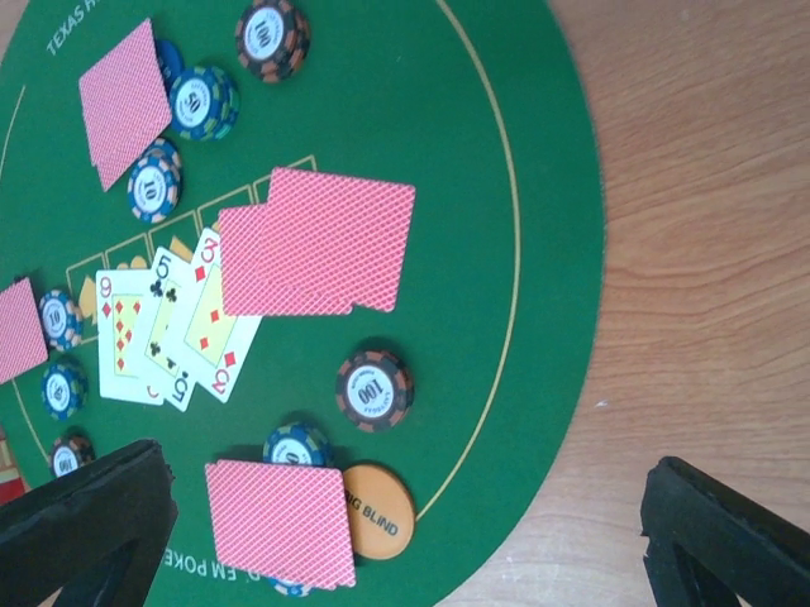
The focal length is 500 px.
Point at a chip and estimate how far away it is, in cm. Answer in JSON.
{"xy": [375, 385], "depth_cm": 24.4}
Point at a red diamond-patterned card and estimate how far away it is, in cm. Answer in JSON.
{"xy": [280, 519], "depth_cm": 27.3}
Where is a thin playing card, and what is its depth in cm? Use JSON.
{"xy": [211, 340], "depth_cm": 29.9}
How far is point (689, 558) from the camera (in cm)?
8.0
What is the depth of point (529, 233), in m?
0.22
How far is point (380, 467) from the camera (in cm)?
25.6
